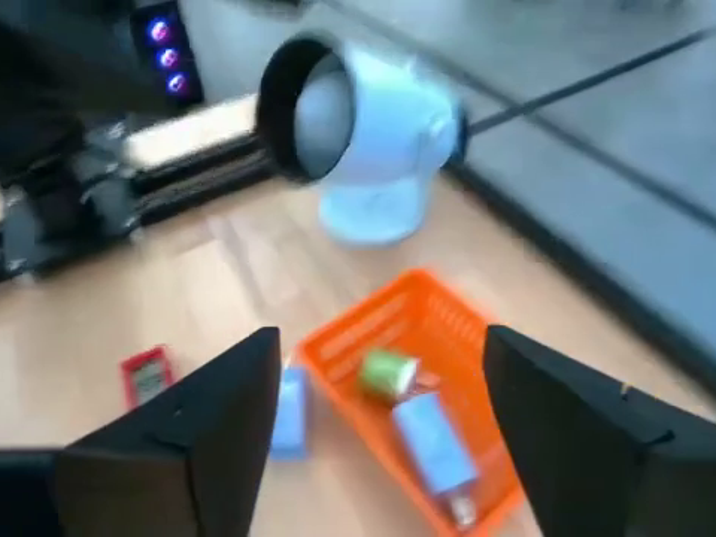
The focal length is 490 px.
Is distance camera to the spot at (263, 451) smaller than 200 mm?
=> yes
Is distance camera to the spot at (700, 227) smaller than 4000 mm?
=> yes
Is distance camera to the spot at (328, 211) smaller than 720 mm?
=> yes
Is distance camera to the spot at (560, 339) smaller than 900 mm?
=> yes
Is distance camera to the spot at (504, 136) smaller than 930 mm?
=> no
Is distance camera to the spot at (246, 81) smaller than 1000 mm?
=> no
